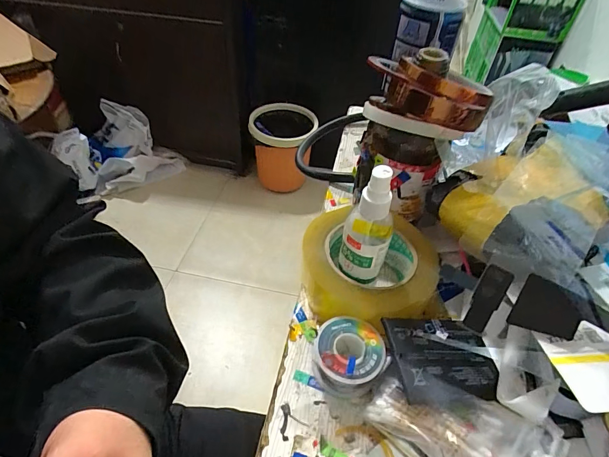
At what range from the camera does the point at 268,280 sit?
128.4 cm

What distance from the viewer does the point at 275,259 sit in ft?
4.47

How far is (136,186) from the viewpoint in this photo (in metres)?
1.49

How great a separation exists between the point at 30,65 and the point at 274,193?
0.92 meters

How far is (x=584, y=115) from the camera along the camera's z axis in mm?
510

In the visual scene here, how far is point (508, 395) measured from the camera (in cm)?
26.0

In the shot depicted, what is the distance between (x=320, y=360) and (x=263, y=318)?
0.92 m

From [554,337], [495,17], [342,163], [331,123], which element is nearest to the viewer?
[554,337]

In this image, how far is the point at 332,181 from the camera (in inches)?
18.86

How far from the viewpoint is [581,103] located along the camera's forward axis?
0.52 meters

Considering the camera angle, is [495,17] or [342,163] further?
[495,17]

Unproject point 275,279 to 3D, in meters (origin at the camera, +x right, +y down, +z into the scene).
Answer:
(-0.104, 0.180, 1.284)

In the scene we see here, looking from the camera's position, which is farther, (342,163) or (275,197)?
(275,197)

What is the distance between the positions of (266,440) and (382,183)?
0.20m

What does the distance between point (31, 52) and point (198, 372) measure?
1.06 m

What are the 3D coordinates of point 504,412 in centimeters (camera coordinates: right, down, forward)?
(14.0, 12.9, 25.5)

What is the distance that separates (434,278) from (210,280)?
3.410 feet

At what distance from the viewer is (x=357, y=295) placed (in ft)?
0.98

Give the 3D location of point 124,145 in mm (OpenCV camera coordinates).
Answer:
(-747, -344, 1513)

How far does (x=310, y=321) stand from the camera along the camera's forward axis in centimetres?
32.6

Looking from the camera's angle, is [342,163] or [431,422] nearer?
[431,422]

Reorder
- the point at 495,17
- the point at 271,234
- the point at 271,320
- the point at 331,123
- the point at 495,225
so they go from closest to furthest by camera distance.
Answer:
the point at 495,225
the point at 331,123
the point at 271,320
the point at 271,234
the point at 495,17

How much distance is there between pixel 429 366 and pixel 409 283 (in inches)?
2.70
